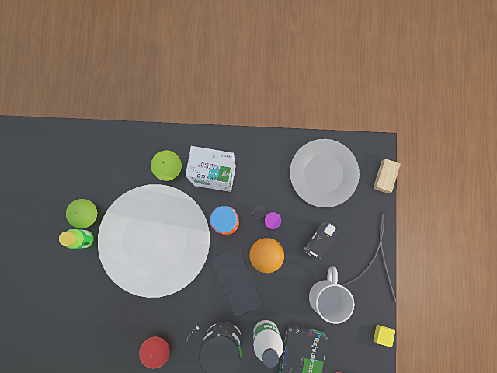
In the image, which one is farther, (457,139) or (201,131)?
(457,139)

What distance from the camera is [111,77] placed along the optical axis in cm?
181.8

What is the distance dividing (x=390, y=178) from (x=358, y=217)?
122mm

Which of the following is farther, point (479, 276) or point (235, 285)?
point (479, 276)

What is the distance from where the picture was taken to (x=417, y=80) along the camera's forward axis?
1816 millimetres

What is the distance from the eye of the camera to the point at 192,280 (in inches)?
40.67

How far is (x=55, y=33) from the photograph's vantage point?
6.049ft

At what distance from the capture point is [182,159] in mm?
1085

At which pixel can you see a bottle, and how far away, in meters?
[76,238], 0.969 meters

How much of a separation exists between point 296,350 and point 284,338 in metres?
0.050

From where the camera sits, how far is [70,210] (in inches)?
39.71

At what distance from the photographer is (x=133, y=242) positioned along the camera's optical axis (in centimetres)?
105.5

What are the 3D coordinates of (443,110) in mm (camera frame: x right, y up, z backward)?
(799, 311, -1799)

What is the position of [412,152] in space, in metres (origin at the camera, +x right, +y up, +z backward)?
(0.666, 0.137, -1.777)

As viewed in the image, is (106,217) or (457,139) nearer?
(106,217)

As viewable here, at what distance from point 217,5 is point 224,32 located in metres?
0.125

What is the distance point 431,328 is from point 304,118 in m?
0.958

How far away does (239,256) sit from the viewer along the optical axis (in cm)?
104.7
